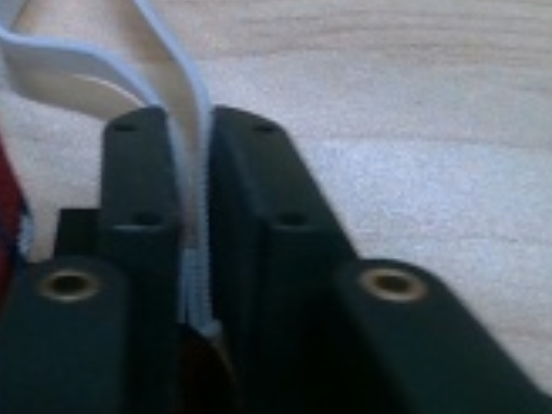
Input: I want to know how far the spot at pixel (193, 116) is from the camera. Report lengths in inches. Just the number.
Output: 4.2
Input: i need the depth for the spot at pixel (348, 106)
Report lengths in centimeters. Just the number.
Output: 12.4
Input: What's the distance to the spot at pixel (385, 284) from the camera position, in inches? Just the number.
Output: 3.0
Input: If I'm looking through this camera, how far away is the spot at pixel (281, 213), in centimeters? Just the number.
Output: 7.9
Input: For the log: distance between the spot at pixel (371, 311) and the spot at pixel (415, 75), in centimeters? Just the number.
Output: 6.7
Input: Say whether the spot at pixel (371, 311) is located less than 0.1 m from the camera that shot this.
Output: yes
